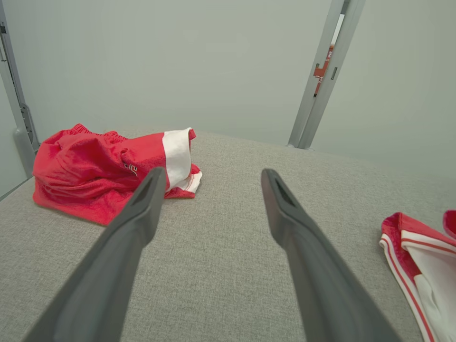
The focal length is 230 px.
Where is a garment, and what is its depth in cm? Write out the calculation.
Position in the image: (93, 166)
Edges: (33, 172), (200, 178)
Size in pixels = √((200 − 33)² + (178 − 172)²) = 167 px
Physical size ≈ 18.8 cm
Depth = focal length × physical size / size in pixels = 230 × 18.8 / 167 = 25.9 cm
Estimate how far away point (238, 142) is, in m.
0.444
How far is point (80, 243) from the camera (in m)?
0.226
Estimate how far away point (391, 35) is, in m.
0.588
